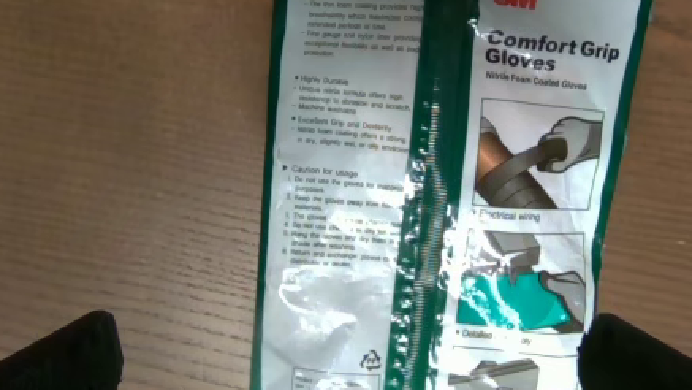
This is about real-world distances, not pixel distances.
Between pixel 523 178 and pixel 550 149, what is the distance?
0.015 metres

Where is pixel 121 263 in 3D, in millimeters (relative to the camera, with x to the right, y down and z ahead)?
(-92, 28, 211)

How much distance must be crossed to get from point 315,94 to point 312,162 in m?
0.025

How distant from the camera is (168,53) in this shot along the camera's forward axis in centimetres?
19.6

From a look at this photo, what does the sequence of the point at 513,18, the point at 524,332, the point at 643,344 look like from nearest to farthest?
the point at 643,344 → the point at 513,18 → the point at 524,332

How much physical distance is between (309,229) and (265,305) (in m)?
0.036

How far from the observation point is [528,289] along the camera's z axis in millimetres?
195

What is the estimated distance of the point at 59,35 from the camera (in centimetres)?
19.5

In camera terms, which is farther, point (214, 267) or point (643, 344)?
point (214, 267)

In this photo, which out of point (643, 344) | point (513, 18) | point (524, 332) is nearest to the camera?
point (643, 344)

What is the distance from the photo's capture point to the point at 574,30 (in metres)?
0.180

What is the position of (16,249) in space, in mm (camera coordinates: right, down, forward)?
(-135, 22, 211)

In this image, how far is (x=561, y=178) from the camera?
191mm

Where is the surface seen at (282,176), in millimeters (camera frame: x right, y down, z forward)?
(-24, -7, 194)

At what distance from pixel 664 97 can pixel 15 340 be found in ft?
0.923

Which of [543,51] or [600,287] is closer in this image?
[543,51]

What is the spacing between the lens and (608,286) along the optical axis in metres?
0.211

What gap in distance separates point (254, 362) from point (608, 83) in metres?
0.174

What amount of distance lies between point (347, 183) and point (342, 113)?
0.026 m

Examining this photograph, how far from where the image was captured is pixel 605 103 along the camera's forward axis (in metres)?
0.189

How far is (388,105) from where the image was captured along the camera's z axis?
0.183m

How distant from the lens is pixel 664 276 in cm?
21.0

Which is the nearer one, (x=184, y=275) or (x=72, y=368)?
(x=72, y=368)
